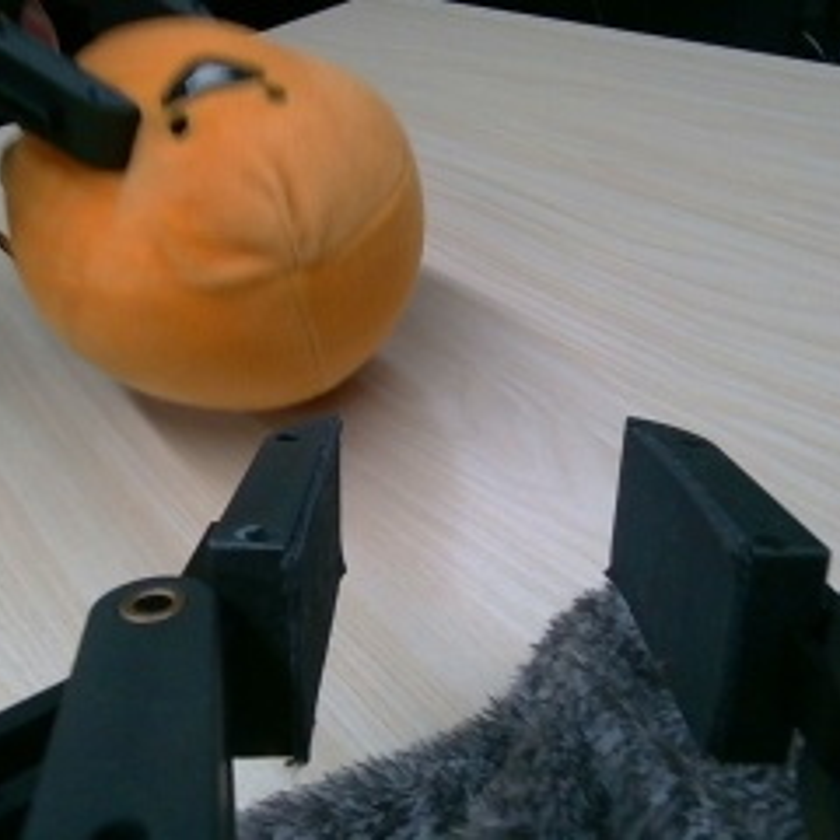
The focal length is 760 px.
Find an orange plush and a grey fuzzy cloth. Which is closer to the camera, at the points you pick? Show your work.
Orange plush: pixel (218, 264), depth ~ 20.2 cm
Grey fuzzy cloth: pixel (572, 761), depth ~ 12.7 cm
Compare the depths: 12.7 < 20.2
Closer to the camera: grey fuzzy cloth
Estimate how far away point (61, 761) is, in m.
0.050
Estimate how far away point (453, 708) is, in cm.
18.5
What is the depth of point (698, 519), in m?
0.078
